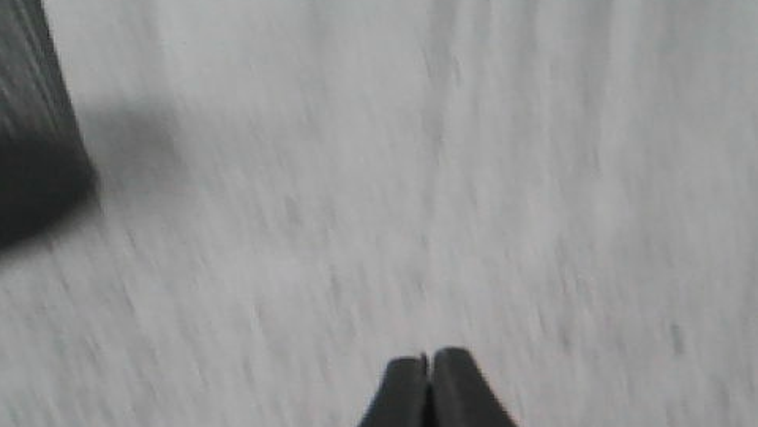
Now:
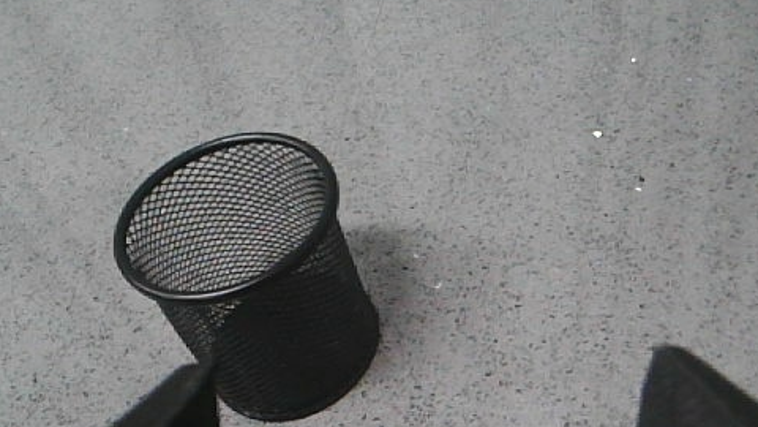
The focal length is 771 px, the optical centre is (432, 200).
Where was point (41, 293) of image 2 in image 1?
out of view
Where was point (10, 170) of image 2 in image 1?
out of view
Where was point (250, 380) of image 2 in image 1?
out of view
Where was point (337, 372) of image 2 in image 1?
[12, 207]
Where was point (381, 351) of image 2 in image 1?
[94, 215]
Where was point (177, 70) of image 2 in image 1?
out of view
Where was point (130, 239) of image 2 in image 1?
out of view
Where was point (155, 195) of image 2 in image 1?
out of view
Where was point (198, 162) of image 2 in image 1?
out of view
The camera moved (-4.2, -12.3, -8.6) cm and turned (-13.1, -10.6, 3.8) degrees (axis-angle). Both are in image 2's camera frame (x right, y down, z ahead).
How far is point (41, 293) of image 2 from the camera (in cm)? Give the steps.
Match in image 1: out of view, so can't triangulate
Estimated depth ≈ 42.7 cm
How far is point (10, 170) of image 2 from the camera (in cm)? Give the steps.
Match in image 1: out of view, so can't triangulate
Estimated depth ≈ 51.4 cm
